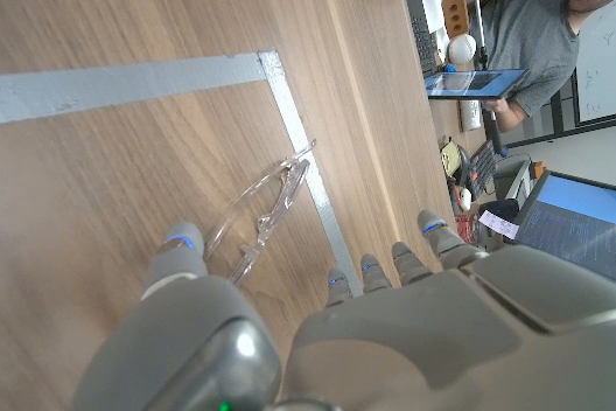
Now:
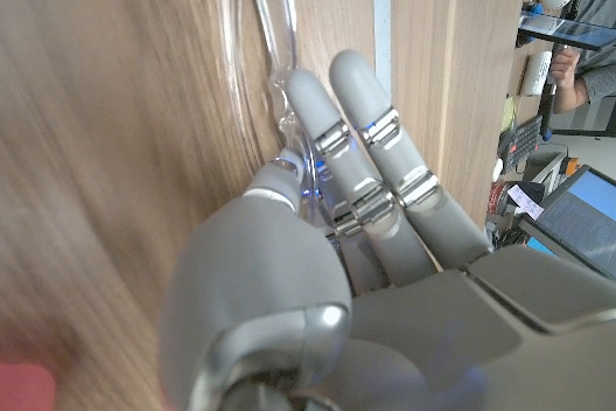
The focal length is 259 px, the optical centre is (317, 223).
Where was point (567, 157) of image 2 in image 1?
[532, 162]
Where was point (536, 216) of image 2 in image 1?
[513, 235]
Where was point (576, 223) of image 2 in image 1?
[554, 230]
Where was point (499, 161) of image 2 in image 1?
[466, 191]
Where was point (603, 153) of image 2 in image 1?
[560, 153]
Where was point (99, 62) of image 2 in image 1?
[65, 280]
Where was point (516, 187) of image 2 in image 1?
[486, 213]
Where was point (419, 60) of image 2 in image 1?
[346, 160]
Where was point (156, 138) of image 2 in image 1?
[120, 318]
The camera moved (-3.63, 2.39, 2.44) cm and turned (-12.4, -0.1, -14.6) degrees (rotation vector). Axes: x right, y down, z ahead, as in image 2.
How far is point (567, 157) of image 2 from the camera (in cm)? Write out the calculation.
Match in image 1: (532, 162)
Lens distortion: small
Corrected for the turn = (532, 162) rotated by (12.4, 0.1, 14.6) degrees = (561, 161)
Shift in x = 561 - 567 = -6 px, too small to triangulate
Estimated depth ≈ 159.7 cm
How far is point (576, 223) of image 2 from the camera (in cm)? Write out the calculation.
Match in image 1: (554, 230)
Lens distortion: small
Corrected for the turn = (554, 230) rotated by (12.4, 0.1, 14.6) degrees = (551, 234)
Shift in x = 551 - 576 = -25 px
Pixels from centre = 551 - 317 = 234 px
Depth = (focal length · move right - pixels from centre · move ahead) / shift = (259 · (-3.63) - 234 · 2.44) / (-25) = (-940.17 - 570.96) / (-25) = -1511.13 / (-25) = 60.4 cm
